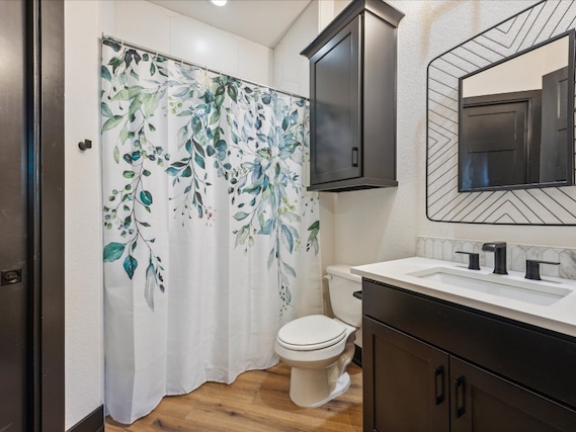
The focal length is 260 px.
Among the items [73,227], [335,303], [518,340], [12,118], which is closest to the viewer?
[518,340]

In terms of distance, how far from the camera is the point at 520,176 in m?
1.12

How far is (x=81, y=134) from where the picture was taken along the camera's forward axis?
125 centimetres

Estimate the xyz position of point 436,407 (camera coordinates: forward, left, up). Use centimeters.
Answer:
(88, -49, -63)

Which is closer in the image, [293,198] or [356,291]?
[356,291]

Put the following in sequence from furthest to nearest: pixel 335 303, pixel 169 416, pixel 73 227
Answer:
pixel 335 303
pixel 169 416
pixel 73 227

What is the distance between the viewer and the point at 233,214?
174cm

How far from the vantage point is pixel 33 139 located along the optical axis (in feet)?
3.50

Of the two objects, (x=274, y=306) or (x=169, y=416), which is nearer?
(x=169, y=416)

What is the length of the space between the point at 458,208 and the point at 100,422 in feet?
6.87

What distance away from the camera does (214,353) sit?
1734 millimetres

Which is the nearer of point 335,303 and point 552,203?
point 552,203

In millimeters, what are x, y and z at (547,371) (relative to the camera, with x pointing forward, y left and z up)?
(639, -626, -376)

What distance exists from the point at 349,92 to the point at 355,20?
0.38 m

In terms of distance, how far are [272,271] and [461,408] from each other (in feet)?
4.22

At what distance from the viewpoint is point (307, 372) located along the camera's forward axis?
4.95 ft

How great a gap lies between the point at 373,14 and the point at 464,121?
80 cm

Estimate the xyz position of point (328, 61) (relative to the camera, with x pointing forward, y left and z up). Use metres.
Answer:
(1.72, -0.26, 1.01)

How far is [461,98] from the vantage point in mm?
1313

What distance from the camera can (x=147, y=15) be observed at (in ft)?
6.70

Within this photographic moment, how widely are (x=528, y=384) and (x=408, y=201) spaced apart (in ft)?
3.47

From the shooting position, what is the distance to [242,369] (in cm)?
180

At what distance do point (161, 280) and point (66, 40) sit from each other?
48.4 inches
